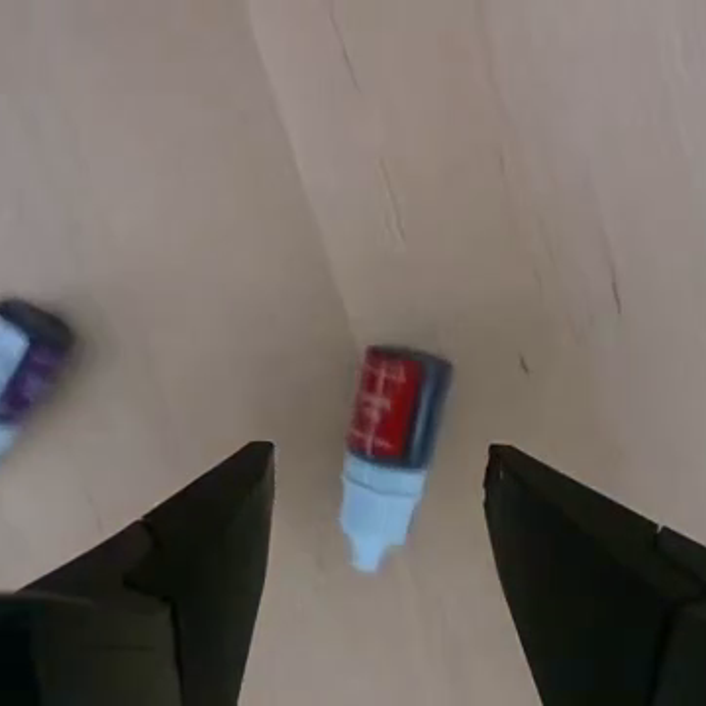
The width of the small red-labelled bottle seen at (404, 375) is 17 mm.
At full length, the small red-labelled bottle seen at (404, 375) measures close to 52 mm.
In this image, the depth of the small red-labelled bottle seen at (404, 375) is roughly 134 mm.
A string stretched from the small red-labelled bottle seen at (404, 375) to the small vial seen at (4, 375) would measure 87 mm.
